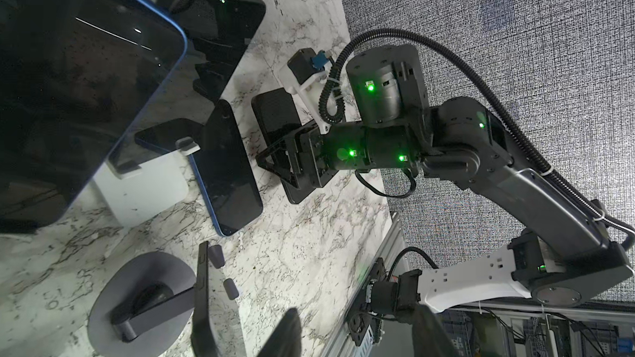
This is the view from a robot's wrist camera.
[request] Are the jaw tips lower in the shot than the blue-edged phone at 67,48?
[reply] Yes.
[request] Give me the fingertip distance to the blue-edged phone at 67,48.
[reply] 6.0 inches from the fingertips.
